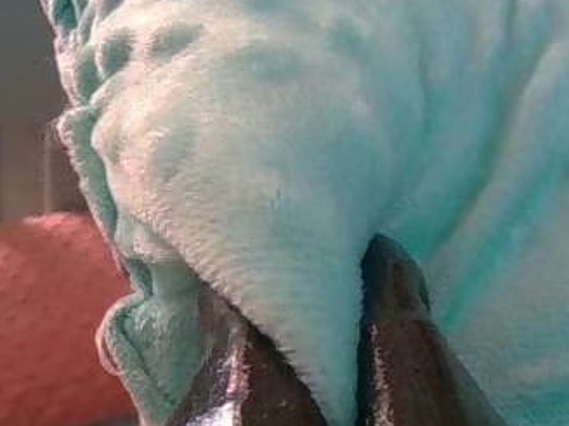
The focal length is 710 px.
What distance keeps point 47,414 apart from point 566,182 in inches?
19.90

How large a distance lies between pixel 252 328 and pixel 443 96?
0.210 ft

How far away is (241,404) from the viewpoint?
63mm

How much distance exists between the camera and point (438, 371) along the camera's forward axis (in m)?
0.07

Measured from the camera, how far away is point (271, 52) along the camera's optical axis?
3.74 inches

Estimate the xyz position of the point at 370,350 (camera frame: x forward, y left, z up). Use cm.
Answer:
(7.0, -0.9, -1.4)

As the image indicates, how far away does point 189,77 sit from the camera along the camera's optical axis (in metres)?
0.09

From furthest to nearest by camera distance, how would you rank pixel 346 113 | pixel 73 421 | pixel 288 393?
pixel 73 421 → pixel 346 113 → pixel 288 393

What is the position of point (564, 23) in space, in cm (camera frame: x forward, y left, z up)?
(14.1, -5.5, 3.7)

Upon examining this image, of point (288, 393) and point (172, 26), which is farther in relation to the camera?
point (172, 26)

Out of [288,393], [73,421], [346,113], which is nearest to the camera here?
[288,393]

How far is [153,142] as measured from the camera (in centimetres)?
8.7

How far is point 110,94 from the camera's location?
0.357ft

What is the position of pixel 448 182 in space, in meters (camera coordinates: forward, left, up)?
(0.114, -0.027, 0.005)

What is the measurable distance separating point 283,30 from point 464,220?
4.2 centimetres

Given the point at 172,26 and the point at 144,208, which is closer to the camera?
the point at 144,208

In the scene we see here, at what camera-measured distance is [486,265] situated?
0.11 meters

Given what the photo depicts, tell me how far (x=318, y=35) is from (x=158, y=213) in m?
0.04

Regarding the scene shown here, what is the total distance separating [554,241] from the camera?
116 millimetres

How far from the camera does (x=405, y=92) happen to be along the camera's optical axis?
10.8 cm

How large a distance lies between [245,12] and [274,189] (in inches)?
1.63

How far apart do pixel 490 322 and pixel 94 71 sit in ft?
0.26

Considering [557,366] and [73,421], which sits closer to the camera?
[557,366]
